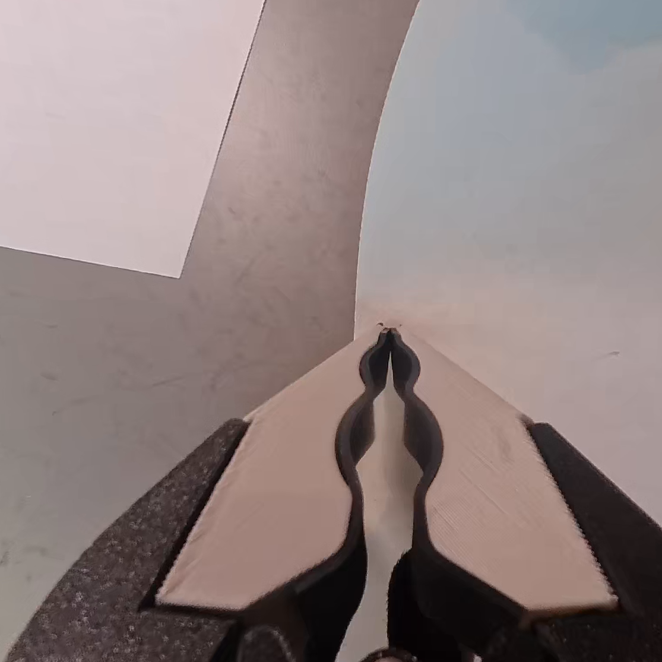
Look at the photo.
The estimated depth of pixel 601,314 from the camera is 0.141 m.
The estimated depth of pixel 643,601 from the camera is 0.056 m.
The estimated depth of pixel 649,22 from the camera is 0.166 m.
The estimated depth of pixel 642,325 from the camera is 0.137 m.
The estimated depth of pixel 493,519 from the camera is 0.070 m.
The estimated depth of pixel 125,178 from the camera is 0.196 m.
